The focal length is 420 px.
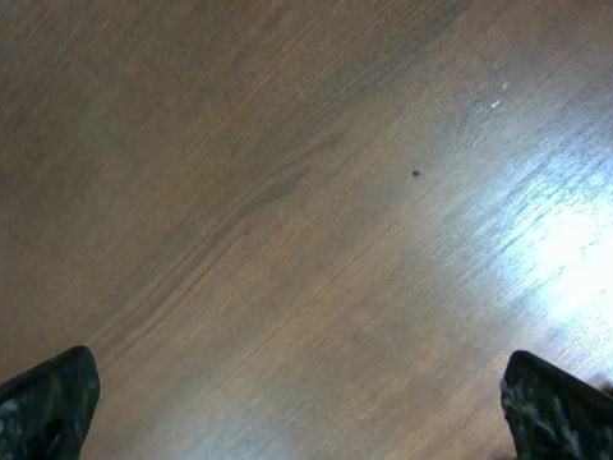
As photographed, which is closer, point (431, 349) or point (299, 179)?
point (299, 179)

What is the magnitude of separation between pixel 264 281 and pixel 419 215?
12.9cm

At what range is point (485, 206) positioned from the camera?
0.318 m

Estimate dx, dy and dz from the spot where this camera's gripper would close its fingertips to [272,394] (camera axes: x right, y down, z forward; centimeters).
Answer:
(-2.6, 10.3, 25.3)

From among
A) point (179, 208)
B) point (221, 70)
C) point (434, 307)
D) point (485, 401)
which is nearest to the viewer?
point (221, 70)

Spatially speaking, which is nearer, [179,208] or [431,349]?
[179,208]

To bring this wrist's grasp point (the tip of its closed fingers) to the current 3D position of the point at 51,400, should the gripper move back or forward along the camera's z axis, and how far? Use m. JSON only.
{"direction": "back", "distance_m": 0.017}

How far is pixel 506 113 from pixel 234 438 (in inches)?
13.44

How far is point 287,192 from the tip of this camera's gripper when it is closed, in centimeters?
22.4

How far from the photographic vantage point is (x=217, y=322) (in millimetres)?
331

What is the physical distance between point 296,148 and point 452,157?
0.379 feet

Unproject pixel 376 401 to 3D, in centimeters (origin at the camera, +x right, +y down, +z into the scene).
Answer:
(5.9, 14.6, 35.3)

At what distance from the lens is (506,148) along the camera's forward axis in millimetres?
308

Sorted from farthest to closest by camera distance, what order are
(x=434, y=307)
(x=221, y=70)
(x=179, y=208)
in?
(x=434, y=307)
(x=179, y=208)
(x=221, y=70)

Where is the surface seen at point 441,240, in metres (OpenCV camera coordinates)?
(0.104, 0.008, 0.323)

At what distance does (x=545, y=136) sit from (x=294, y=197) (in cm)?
19.2

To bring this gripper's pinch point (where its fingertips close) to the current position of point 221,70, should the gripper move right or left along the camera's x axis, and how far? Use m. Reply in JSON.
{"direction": "left", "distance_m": 0.058}

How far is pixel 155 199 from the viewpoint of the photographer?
0.307 metres

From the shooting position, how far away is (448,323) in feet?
1.112

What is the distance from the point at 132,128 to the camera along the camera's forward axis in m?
0.295

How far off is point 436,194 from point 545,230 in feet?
0.305

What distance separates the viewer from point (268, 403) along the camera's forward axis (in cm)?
34.9

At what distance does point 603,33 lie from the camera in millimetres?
292

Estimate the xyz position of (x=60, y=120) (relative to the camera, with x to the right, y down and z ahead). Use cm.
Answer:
(-17.6, -7.8, 29.2)

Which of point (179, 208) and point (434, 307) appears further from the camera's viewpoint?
point (434, 307)

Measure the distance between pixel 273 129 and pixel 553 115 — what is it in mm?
205

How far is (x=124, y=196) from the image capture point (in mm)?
306
